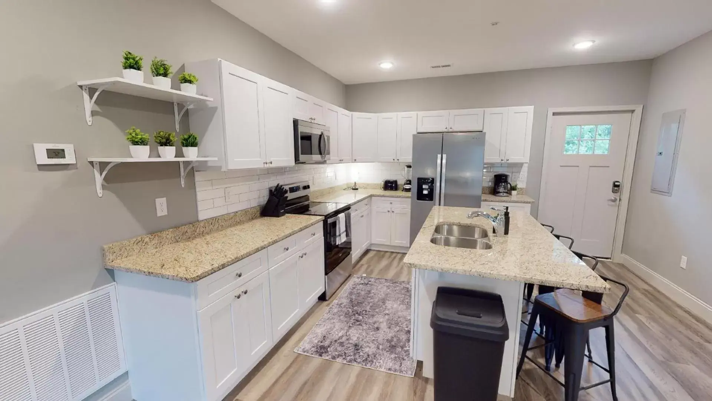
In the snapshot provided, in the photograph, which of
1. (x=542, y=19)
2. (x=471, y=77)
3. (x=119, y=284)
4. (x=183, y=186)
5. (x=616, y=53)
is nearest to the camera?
(x=119, y=284)

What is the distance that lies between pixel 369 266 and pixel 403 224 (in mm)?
878

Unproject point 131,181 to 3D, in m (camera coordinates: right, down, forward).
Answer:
(-1.38, -0.12, 1.75)

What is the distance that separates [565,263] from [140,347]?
249 centimetres

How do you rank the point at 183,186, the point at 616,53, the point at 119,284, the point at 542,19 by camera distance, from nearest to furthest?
the point at 119,284, the point at 183,186, the point at 542,19, the point at 616,53

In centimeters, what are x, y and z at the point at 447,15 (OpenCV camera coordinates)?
(78, -159, 246)

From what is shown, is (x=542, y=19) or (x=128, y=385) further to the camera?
(x=542, y=19)

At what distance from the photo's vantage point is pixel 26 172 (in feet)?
4.40

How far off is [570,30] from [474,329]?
3032 mm

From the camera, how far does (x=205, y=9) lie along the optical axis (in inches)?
86.5

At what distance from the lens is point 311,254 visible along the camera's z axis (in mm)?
2668

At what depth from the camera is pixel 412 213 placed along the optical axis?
4.20 m

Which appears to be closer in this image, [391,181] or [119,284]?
[119,284]

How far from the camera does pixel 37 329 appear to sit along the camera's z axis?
4.51 ft

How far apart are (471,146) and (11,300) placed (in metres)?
4.16

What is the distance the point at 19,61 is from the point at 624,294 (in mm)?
3175

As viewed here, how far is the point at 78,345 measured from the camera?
1.52m

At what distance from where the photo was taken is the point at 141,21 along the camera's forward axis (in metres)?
1.78

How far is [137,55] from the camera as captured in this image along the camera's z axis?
5.82 ft

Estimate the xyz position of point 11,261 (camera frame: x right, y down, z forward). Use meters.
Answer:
(-1.57, 0.28, 1.31)

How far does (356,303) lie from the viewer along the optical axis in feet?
9.68

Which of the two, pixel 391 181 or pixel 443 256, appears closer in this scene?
pixel 443 256

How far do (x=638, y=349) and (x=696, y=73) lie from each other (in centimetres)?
283
